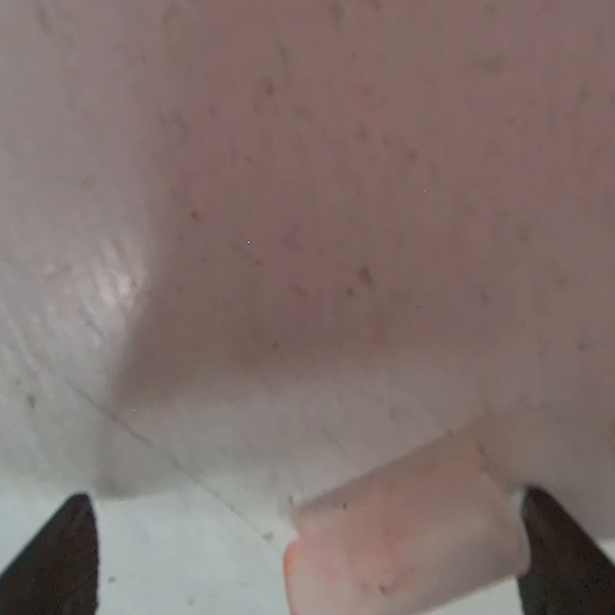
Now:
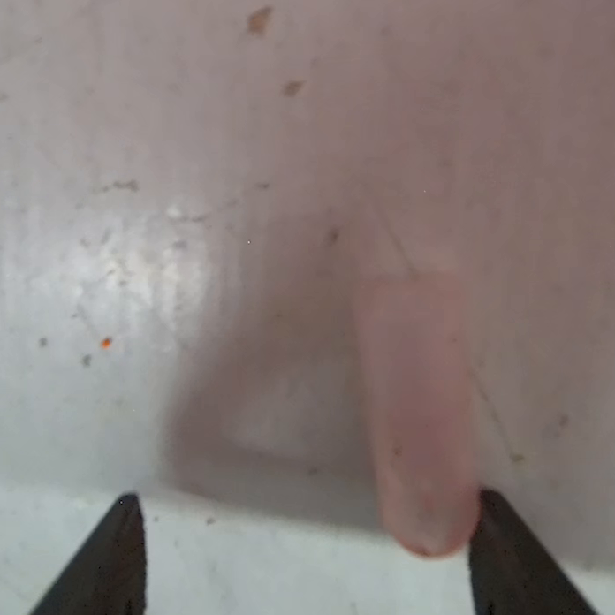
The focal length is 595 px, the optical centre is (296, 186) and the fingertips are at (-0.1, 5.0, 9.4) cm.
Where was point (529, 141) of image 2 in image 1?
[148, 290]
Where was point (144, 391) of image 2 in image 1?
out of view
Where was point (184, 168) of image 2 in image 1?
out of view
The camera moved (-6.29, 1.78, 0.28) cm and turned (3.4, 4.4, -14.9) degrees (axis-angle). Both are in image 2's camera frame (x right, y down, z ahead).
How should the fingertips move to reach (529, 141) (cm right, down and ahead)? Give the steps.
Match in image 1: (148, 290)
Lens distortion: small
With the camera's turn undone = (148, 290) rotated by (-3.4, -4.4, 14.9) degrees = (70, 280)
Parallax in x = 70 - 529 = -459 px
Pixels from centre = 70 - 296 = -226 px
Depth = (focal length · move right - pixels from centre · move ahead) / parallax = (595 · (-6.29) - (-226) · 0.28) / (-459) = (-3742.55 - (-63.28)) / (-459) = -3679.27 / (-459) = 8.0 cm
Right of the camera = (x - centre x) · depth / focal length = (529 - 296) · 8.0 / 595 = 3.1 cm
Down from the camera = (y - centre y) · depth / focal length = (141 - 186) · 8.0 / 595 = -0.6 cm
Offset = (right, down, depth) - fingertips = (3.1, -0.6, 8.0) - (-0.1, 5.0, 9.4) = (3.2, -5.6, -1.4) cm
Would the fingertips close on that exact spot? no
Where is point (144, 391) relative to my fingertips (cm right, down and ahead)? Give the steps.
Match in image 1: out of view, so can't triangulate
Depth by eye ≈ 10.0 cm
Right of the camera ≈ -2.6 cm
Down from the camera ≈ 3.2 cm
Offset = (right, down, depth) - fingertips = (-2.6, 3.2, 10.0) - (-0.1, 5.0, 9.4) = (-2.5, -1.8, 0.6) cm
Would the fingertips close on that exact spot? maybe
